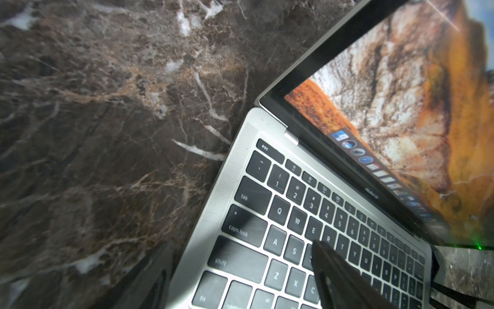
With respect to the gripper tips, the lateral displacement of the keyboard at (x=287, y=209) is 3.3 cm right.
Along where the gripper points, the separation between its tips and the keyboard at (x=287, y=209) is 3.3 cm.
